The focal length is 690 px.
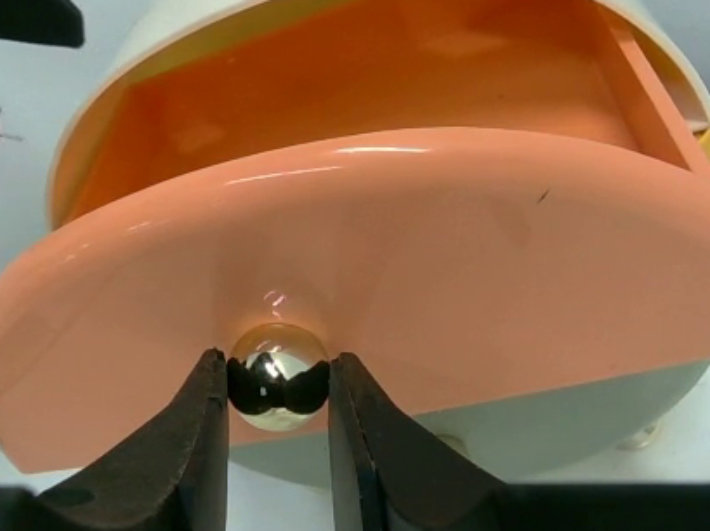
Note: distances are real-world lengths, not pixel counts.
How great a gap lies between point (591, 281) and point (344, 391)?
55mm

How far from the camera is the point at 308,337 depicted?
0.469ft

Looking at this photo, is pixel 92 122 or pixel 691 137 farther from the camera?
pixel 92 122

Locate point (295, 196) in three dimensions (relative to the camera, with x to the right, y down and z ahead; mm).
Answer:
(-11, -12, 123)

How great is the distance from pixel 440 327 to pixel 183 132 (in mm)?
146

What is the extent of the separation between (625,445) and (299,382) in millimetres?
236

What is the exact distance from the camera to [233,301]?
0.457 ft

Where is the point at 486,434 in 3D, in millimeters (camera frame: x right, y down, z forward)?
(54, 70, 285)

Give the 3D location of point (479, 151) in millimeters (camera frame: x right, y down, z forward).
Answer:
(21, -20, 121)

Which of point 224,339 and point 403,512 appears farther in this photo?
point 224,339

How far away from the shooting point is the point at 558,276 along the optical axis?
0.451ft

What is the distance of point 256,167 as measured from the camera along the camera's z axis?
0.123 m

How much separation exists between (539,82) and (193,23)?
10.7 centimetres

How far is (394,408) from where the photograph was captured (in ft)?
0.359

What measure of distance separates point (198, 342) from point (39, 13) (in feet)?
0.484

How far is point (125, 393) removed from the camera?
160mm

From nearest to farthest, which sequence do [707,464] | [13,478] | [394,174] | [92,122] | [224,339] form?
[394,174], [224,339], [92,122], [707,464], [13,478]

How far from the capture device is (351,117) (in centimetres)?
22.2

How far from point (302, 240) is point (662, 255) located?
68 mm

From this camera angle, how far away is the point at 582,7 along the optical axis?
0.682 ft

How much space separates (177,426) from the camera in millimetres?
99

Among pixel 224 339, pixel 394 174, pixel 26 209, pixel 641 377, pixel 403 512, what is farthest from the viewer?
pixel 26 209

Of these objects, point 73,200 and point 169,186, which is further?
point 73,200
